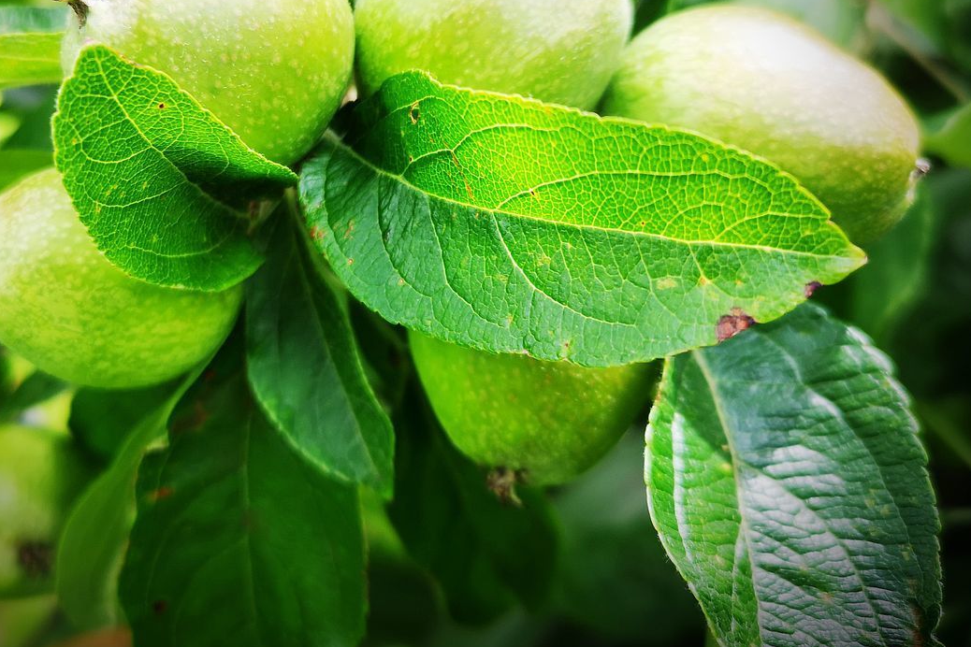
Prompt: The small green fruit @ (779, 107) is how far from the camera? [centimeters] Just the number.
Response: 16.4

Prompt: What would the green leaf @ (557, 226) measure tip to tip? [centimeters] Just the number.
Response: 7.6

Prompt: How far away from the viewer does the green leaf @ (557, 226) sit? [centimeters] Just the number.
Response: 14.5

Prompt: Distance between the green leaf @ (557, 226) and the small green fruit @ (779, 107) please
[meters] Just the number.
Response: 0.045

